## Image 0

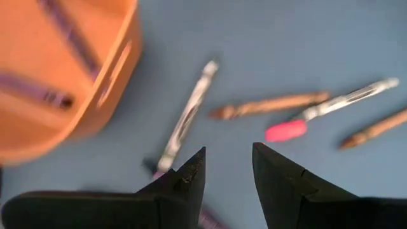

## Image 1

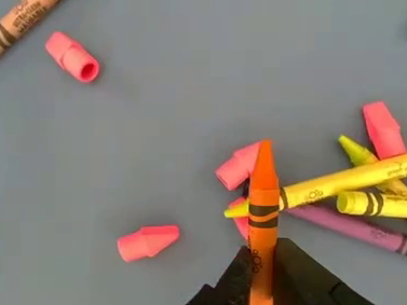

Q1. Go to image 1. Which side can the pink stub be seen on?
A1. left

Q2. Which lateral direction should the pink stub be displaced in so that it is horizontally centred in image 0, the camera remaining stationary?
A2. left

